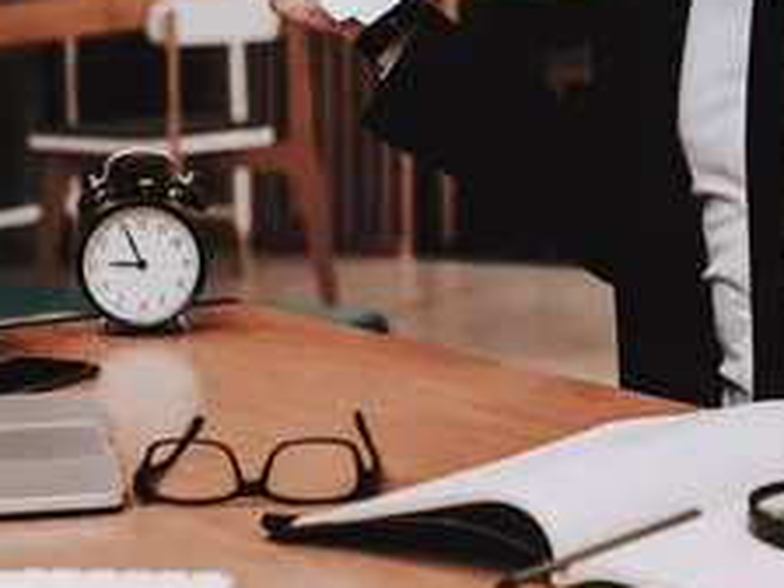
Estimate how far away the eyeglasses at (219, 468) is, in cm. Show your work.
Opposite edges: (135, 468), (383, 459)
Actual size ≈ 17.1 cm
Apparent size = √((383 − 135)² + (468 − 459)²) = 248 px
Focal length ≈ 2230 px
Distance = focal length × actual size / apparent size = 2230 × 17.1 / 248 = 153.8 cm
